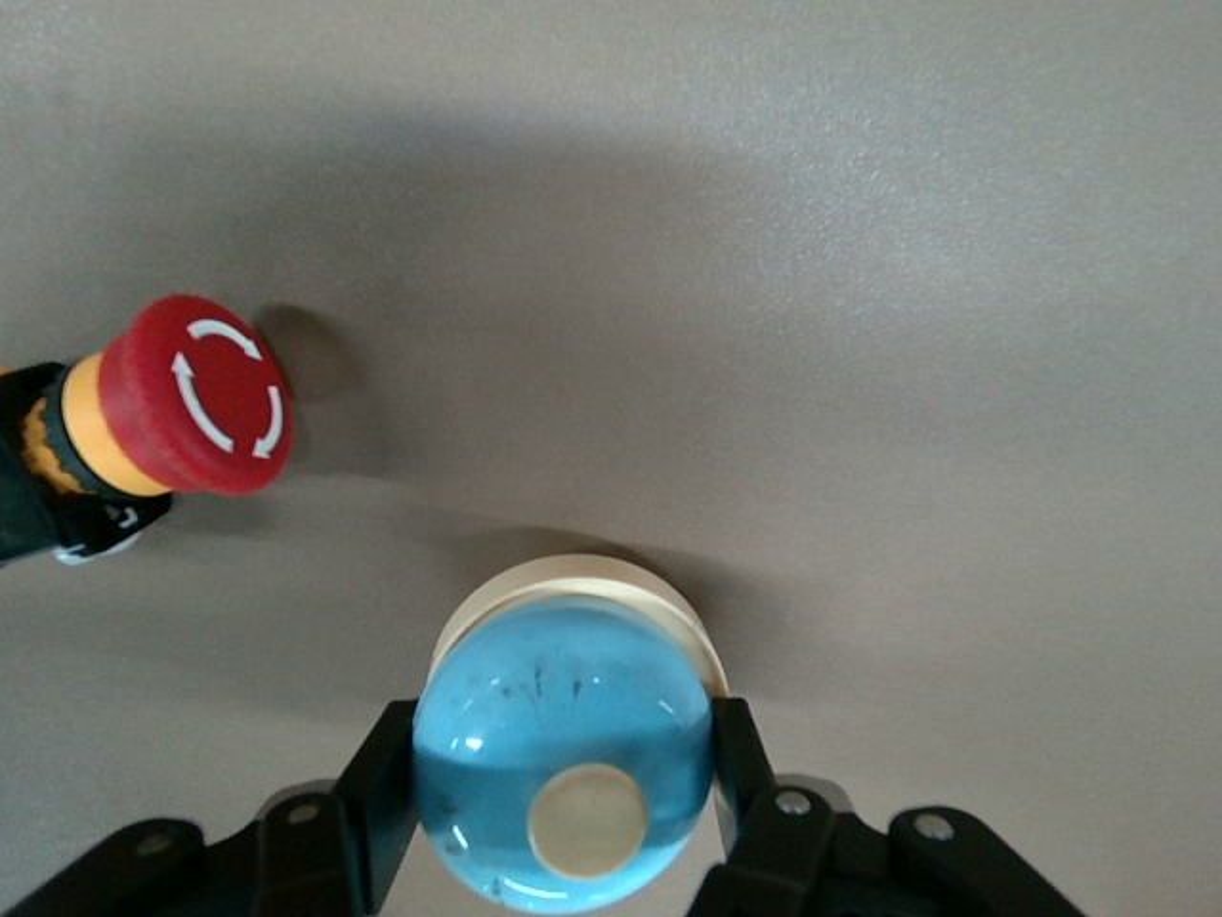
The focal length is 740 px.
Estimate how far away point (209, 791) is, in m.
0.191
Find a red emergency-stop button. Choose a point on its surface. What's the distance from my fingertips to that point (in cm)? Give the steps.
Where the fingertips would meet: pixel (566, 730), depth ~ 16.4 cm
Red emergency-stop button: pixel (193, 392), depth ~ 13.0 cm
Forward = object depth - fingertip depth = 13.0 - 16.4 = -3.4 cm
Right of the fingertips ~ -6.4 cm
Down from the fingertips ~ -7.2 cm
Total distance = sqrt(forward**2 + right**2 + down**2) = sqrt((-3.4)**2 + (-6.4)**2 + (-7.2)**2) = 10.2 cm
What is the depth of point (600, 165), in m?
0.141
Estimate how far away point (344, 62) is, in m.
0.136
